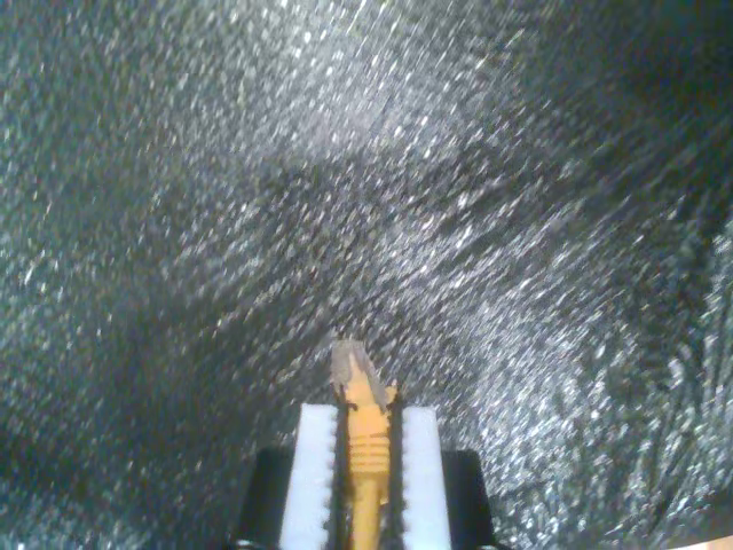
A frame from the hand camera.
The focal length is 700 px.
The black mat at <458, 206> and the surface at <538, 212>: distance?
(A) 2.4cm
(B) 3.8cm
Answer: B
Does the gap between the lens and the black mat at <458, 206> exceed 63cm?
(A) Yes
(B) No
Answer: B
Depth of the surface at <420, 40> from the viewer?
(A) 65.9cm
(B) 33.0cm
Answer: B
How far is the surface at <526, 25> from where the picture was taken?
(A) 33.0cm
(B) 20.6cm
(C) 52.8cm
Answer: A
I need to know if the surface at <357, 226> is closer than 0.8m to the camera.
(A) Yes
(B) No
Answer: A
